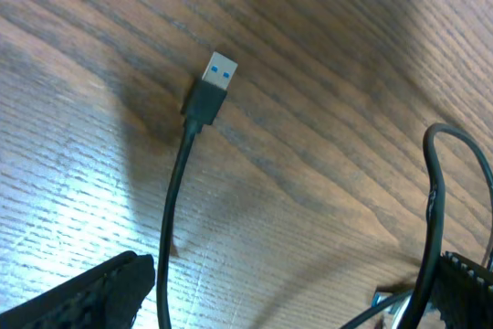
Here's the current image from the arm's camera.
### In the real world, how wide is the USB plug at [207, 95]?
1.4 centimetres

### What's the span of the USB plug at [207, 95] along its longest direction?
3.3 centimetres

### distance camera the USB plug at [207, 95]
12.8 centimetres

